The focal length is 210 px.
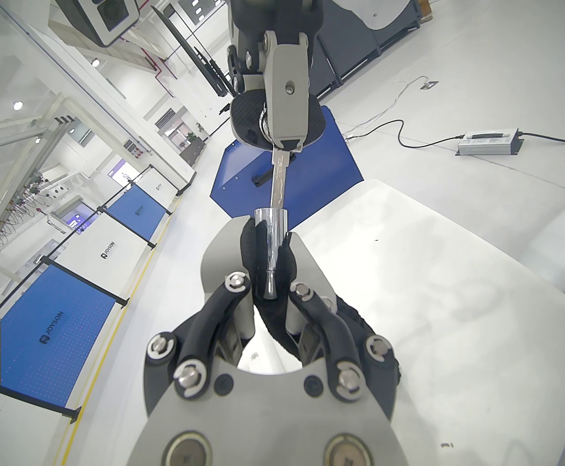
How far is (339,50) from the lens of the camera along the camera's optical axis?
3.21 m

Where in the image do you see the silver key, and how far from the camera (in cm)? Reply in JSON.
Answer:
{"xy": [280, 182], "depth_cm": 12.8}

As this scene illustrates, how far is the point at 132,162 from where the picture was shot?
17.375 feet

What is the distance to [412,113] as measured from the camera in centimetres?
174.8

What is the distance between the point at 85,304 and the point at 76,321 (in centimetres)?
24.8

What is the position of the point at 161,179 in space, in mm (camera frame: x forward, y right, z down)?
(5814, -3021, -1595)

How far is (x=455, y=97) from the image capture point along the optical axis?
1534 mm

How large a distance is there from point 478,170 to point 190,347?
1534 millimetres

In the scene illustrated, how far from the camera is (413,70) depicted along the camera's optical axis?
7.466 ft

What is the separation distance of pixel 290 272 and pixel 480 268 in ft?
1.12

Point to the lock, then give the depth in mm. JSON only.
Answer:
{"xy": [272, 240], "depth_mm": 114}

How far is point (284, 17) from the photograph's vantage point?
0.317 ft

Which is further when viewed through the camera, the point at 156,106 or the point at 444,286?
the point at 156,106

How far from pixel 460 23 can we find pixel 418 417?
4.30 m

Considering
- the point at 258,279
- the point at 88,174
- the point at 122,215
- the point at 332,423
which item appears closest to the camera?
the point at 332,423

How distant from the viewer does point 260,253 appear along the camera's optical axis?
11.4 cm

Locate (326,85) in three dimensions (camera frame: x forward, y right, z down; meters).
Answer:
(3.558, 0.970, -2.616)

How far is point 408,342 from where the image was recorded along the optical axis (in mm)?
284

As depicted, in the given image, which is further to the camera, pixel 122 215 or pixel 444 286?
pixel 122 215
